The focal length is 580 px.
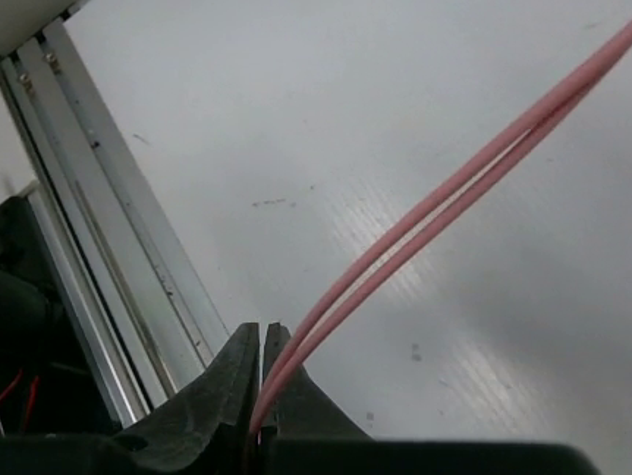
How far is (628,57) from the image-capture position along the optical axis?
32.7 cm

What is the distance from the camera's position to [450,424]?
28.1cm

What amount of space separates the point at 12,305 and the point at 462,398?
25.6 cm

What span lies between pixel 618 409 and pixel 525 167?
0.430 ft

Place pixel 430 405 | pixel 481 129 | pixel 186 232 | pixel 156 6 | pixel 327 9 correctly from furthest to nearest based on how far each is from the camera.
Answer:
pixel 156 6, pixel 327 9, pixel 186 232, pixel 481 129, pixel 430 405

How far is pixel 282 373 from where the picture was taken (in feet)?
0.341

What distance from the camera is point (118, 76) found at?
43.3 cm

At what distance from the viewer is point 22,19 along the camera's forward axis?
50.4 cm

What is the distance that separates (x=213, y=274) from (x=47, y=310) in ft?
0.362

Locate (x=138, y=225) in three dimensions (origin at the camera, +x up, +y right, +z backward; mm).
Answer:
(8, -120, -383)

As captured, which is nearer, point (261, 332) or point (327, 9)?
point (261, 332)

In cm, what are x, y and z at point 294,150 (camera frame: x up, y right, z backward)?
(5.4, -1.4, -36.6)

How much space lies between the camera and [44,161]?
17.22 inches

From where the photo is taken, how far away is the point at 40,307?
34.9 centimetres

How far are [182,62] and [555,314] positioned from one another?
11.89 inches

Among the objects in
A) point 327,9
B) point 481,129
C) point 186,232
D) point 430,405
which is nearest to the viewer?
point 430,405

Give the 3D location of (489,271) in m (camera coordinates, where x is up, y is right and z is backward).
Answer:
(-0.018, 0.090, -0.304)

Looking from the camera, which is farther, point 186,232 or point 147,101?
point 147,101

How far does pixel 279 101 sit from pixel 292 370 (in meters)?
0.299

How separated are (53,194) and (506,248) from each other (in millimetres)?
322

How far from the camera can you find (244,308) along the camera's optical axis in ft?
1.098

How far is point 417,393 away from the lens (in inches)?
11.46

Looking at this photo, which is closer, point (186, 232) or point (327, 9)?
point (186, 232)
